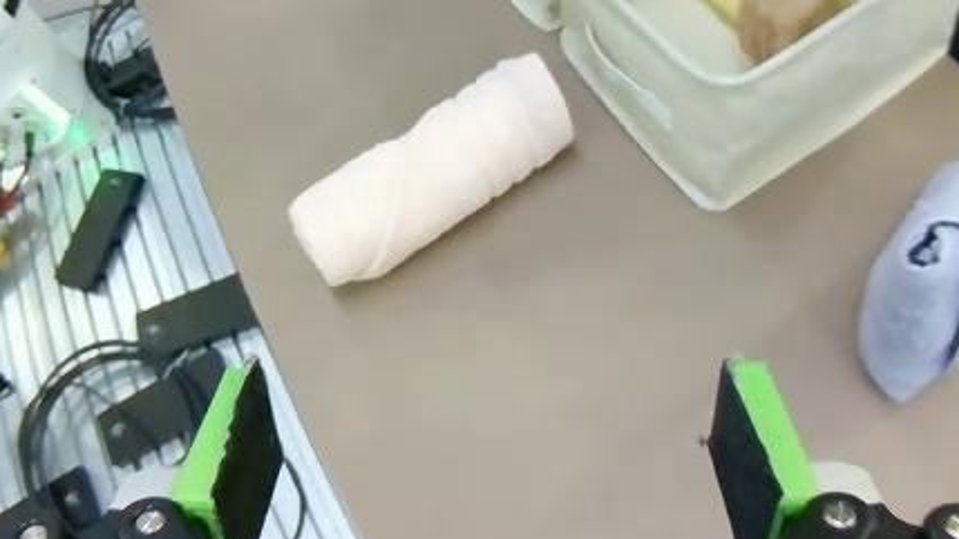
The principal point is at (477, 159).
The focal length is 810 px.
<question>Provide the 3D position vector of the pink terry roll in the camera's frame, axes x right, y down, z forward, in cm.</question>
<answer>-7.5, 3.7, 56.1</answer>
